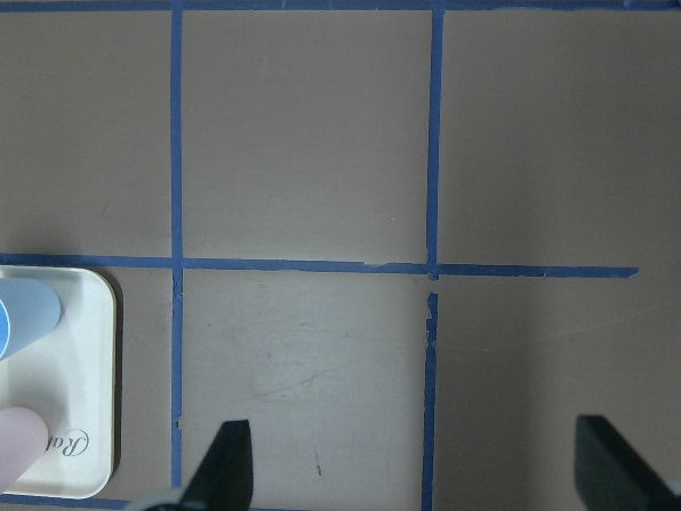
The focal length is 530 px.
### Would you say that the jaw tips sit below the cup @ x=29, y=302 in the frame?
Yes.

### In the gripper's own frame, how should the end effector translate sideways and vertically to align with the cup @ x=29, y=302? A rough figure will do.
31 centimeters left and 3 centimeters down.

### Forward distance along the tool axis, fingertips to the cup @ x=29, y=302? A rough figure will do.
~30 centimeters.

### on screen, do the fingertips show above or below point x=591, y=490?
Above.

